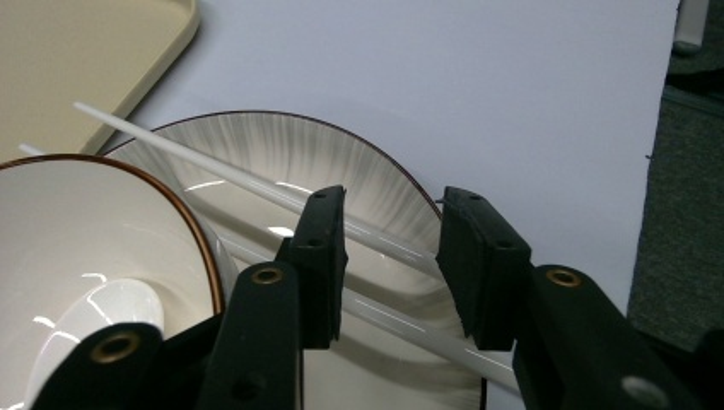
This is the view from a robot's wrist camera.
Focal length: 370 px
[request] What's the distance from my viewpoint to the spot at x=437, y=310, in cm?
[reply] 19.2cm.
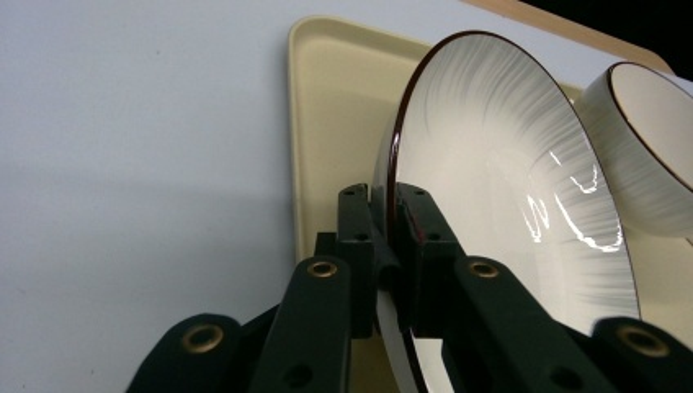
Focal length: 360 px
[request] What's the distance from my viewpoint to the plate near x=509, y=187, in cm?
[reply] 20.9cm.
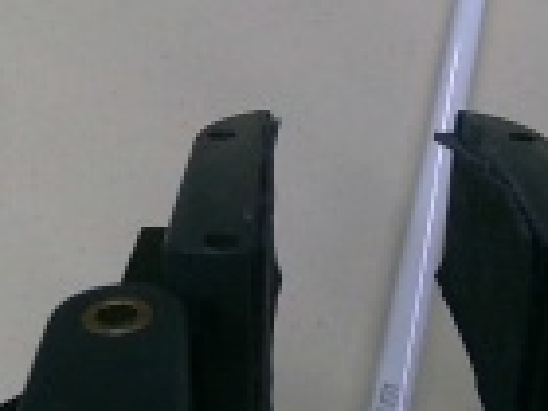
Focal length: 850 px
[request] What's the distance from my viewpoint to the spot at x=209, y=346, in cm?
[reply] 8.0cm.
